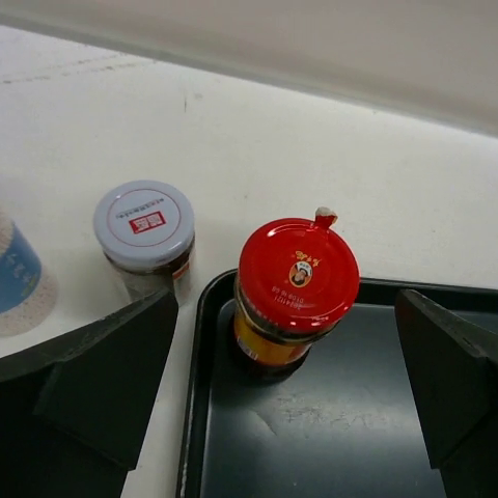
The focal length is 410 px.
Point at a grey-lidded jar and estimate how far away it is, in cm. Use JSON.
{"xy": [144, 218], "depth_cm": 25.6}
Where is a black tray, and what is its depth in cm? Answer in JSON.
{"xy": [333, 431], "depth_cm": 30.9}
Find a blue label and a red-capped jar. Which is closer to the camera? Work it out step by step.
Blue label: pixel (6, 284), depth ≈ 24.6 cm
Red-capped jar: pixel (299, 277), depth ≈ 21.3 cm
Compare the depths: 21.3 < 24.6
Closer: red-capped jar
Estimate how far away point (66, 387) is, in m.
0.082
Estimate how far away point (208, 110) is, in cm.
44.6
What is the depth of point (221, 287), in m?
0.329
